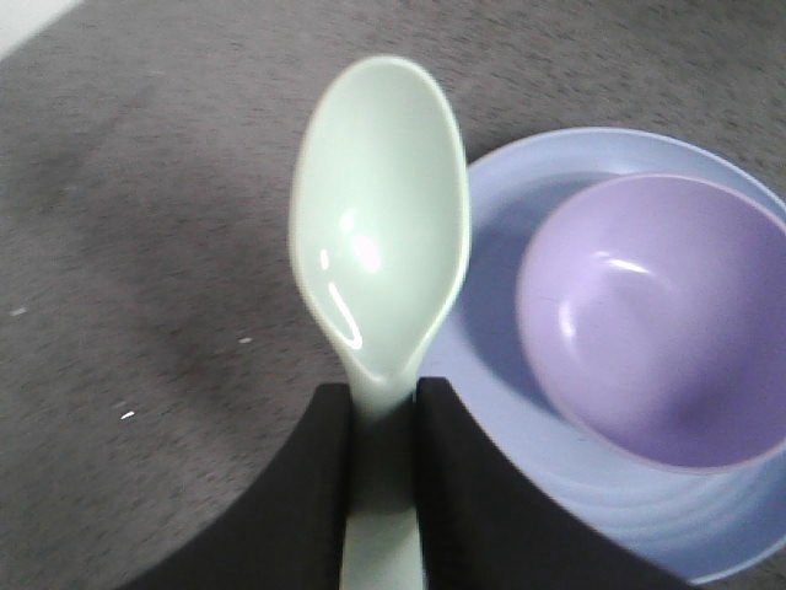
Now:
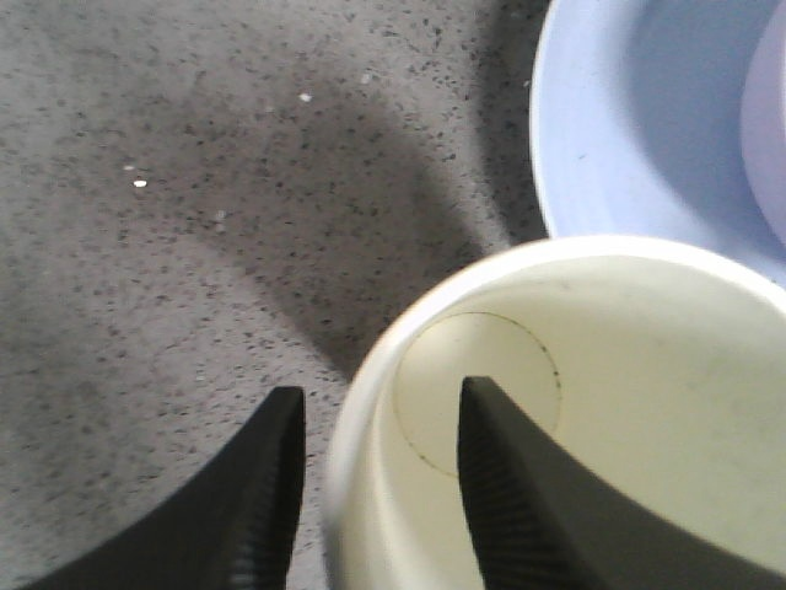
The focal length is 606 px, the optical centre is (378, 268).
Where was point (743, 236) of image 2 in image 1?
[542, 404]
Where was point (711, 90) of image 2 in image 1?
[504, 308]
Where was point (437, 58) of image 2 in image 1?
hidden
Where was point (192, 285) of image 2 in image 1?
[160, 484]
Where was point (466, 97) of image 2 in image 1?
hidden
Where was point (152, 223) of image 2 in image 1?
[133, 440]
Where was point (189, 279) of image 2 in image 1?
[159, 479]
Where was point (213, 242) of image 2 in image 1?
[175, 449]
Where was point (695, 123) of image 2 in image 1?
[497, 330]
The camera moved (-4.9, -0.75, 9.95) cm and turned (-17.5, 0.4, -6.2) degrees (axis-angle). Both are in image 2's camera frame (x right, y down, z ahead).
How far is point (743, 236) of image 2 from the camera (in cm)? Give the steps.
In image 1: (542, 404)
Lens distortion: small
Corrected for the turn = (542, 404) rotated by (17.5, -0.4, 6.2) degrees = (528, 233)
Disparity in x = 528 - 743 = -215 px
Pixels from centre = 528 - 378 = 150 px
Depth = (focal length * move right - pixels from centre * move ahead) / disparity = (606 * (-4.9) - 150 * 9.95) / (-215) = (-2969.4 - 1492.5) / (-215) = -4461.9 / (-215) = 20.8 cm
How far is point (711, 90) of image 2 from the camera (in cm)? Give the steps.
In image 1: (504, 308)
Lens distortion: small
Corrected for the turn = (504, 308) rotated by (17.5, -0.4, 6.2) degrees = (508, 134)
Disparity in x = 508 - 711 = -203 px
Pixels from centre = 508 - 378 = 130 px
Depth = (focal length * move right - pixels from centre * move ahead) / disparity = (606 * (-4.9) - 130 * 9.95) / (-203) = (-2969.4 - 1293.5) / (-203) = -4262.9 / (-203) = 21.0 cm
